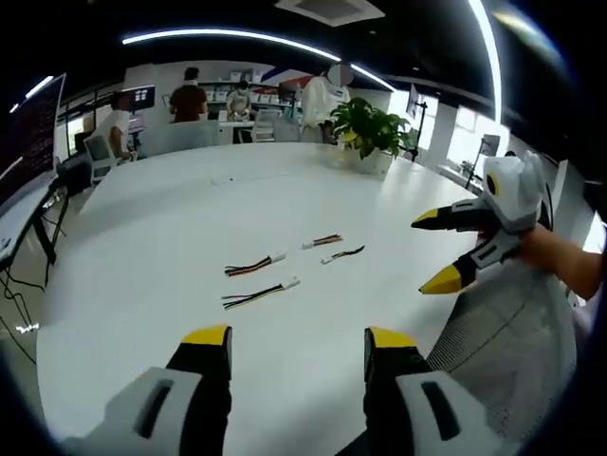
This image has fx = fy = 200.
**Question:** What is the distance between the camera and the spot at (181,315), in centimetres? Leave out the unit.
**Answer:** 19.0

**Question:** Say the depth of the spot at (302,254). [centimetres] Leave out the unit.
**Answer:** 31.8

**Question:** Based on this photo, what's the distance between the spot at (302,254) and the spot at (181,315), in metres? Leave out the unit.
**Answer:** 0.201

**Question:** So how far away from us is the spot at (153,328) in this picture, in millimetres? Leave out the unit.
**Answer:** 165

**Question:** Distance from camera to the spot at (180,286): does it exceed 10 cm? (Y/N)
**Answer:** Y

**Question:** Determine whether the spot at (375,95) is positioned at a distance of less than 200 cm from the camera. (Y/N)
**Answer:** N

